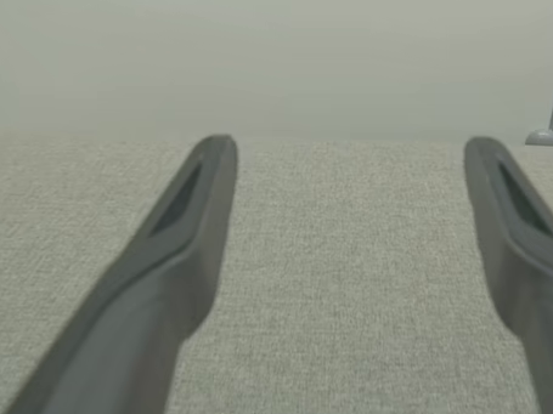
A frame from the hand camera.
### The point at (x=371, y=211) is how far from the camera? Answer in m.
Approx. 0.357 m.

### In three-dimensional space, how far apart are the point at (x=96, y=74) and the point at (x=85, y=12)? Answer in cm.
Approx. 8.2 cm.

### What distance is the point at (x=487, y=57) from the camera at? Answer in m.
Approx. 0.676 m.

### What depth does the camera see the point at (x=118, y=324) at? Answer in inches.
Approx. 2.9 in.

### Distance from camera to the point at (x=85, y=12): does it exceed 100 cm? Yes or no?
No.

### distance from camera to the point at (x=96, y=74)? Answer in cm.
Approx. 78.3 cm.

